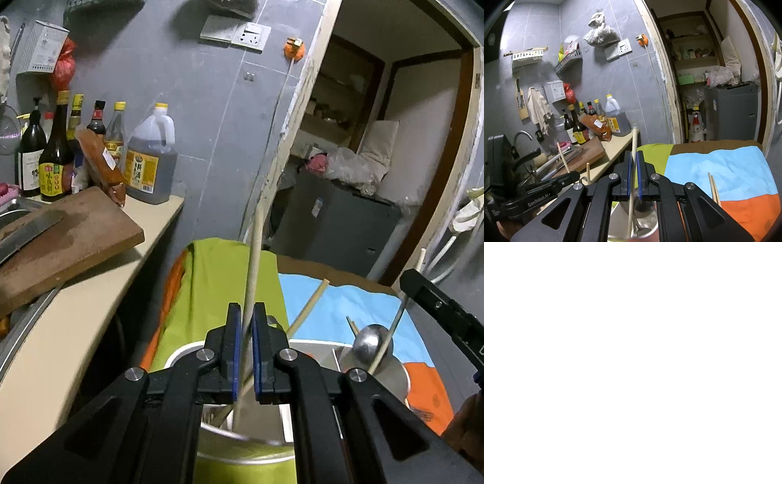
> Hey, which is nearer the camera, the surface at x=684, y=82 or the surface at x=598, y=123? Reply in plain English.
The surface at x=598, y=123 is closer.
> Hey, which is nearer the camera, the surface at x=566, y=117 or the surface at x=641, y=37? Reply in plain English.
The surface at x=641, y=37 is closer.
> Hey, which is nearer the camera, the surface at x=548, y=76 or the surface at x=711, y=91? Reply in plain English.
The surface at x=548, y=76 is closer.
